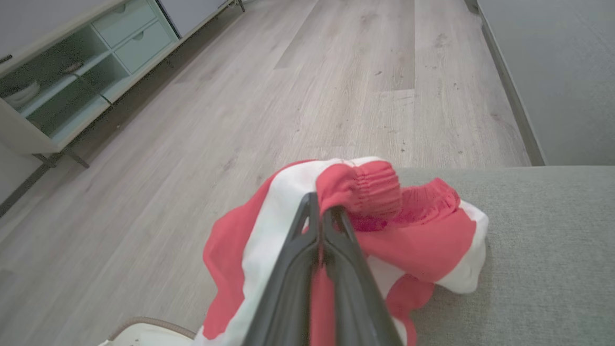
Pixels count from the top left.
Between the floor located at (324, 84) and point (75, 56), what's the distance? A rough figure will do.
131 cm

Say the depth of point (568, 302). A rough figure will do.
16 cm

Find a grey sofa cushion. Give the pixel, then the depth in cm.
(561, 274), 17 cm

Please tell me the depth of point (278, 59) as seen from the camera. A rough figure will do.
150 cm

